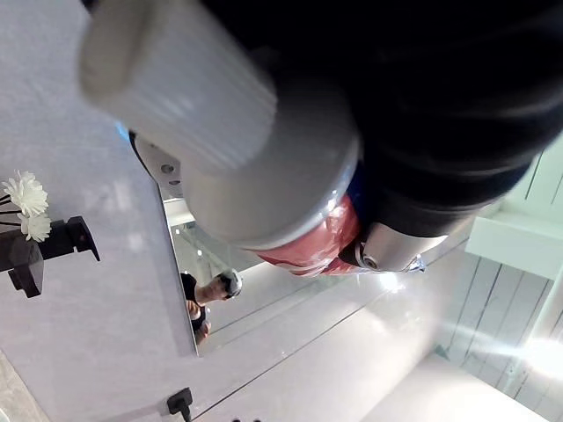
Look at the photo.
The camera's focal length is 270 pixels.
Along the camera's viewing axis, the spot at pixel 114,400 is 49.1cm out.
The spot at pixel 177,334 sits 53.9cm from the camera.
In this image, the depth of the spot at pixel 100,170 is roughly 38.8cm.
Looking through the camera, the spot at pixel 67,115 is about 34.4cm away.
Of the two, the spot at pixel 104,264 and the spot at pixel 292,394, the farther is the spot at pixel 292,394.
